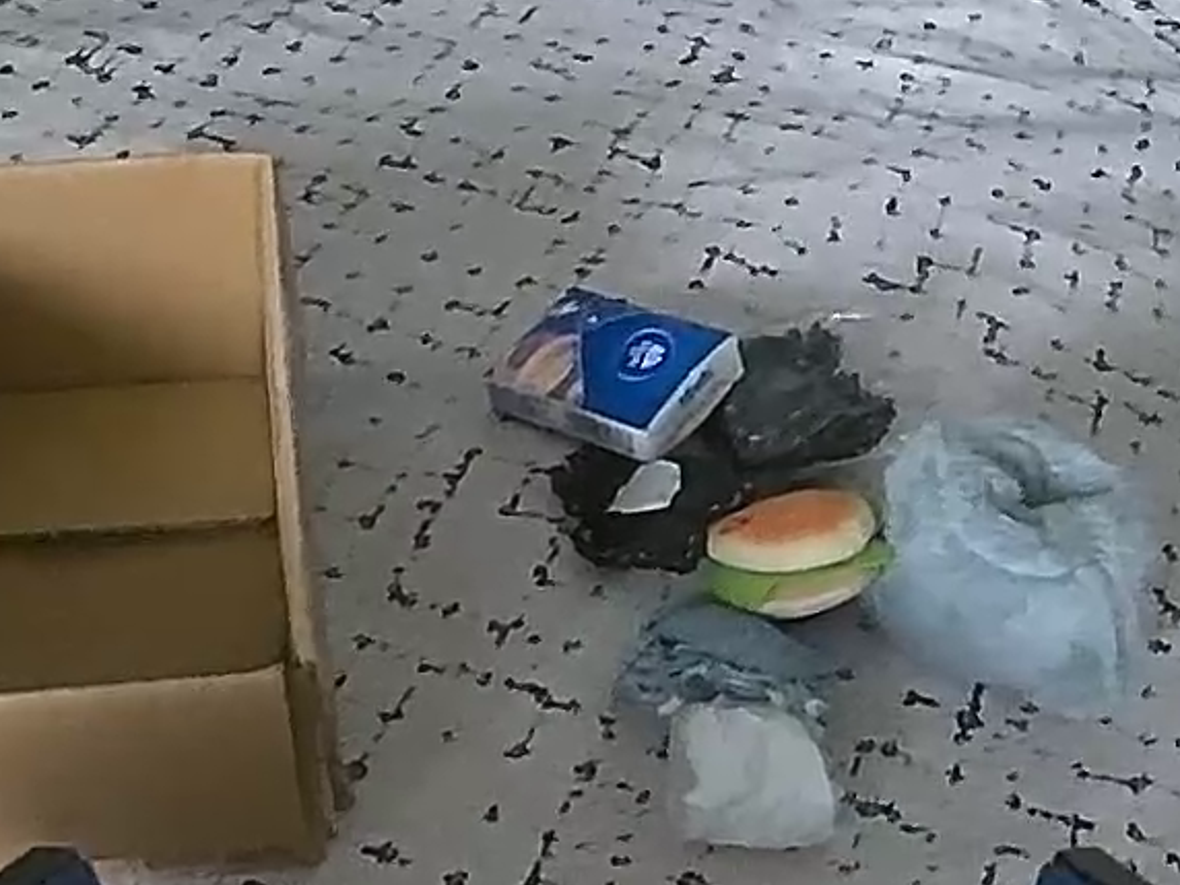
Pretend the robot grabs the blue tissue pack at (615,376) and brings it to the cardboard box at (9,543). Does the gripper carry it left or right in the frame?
left

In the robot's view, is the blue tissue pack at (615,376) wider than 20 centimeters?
no

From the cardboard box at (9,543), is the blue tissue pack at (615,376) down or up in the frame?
up

